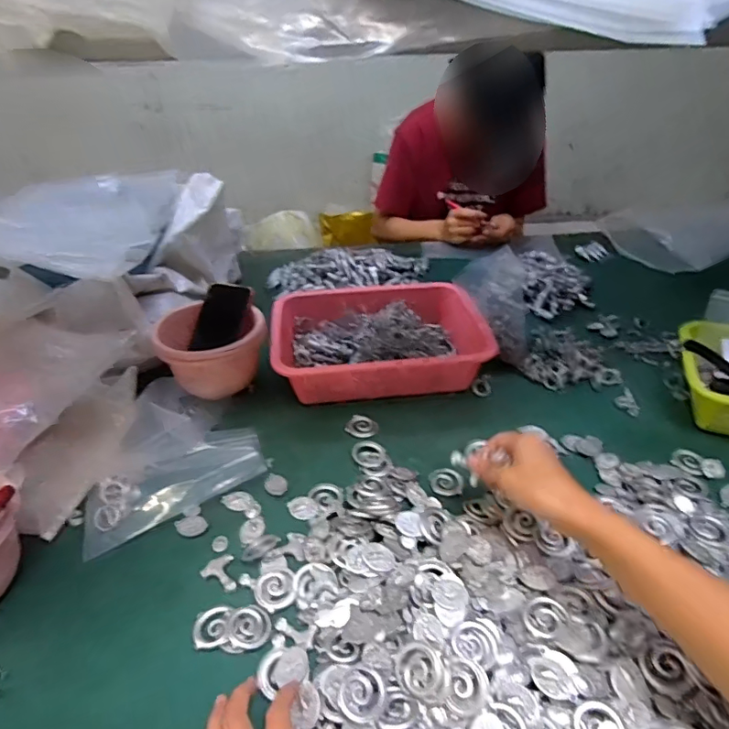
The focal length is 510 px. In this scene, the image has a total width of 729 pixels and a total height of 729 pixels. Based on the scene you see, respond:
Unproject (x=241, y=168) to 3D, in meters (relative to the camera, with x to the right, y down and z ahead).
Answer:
(-0.474, -0.753, 1.974)

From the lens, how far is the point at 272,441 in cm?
65.1

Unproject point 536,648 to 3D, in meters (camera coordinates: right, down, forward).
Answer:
(0.141, 0.233, 0.420)

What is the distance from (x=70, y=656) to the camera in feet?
1.439

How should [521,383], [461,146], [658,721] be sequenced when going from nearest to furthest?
1. [658,721]
2. [521,383]
3. [461,146]

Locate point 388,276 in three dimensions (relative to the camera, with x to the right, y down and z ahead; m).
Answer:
(0.047, -0.173, 1.001)

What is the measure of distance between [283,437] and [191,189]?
1.530ft

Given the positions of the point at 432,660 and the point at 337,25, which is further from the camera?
the point at 432,660

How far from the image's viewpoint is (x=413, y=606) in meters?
0.447

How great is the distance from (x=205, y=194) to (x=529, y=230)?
70.86 inches

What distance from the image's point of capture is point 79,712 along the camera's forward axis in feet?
1.301

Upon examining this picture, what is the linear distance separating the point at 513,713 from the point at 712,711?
14.3 centimetres

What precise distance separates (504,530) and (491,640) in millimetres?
125

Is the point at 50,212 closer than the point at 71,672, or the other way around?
the point at 71,672

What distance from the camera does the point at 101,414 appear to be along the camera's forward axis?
619mm

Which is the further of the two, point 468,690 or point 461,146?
point 461,146

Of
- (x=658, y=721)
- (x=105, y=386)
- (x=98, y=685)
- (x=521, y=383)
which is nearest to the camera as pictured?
(x=658, y=721)

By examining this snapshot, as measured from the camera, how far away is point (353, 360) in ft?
2.422

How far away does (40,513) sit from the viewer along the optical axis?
534 mm

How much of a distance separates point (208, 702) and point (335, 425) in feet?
1.118

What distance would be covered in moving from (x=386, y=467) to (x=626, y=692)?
0.993 ft

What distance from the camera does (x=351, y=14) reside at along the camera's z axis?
0.290 meters

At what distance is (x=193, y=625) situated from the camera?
45.5cm
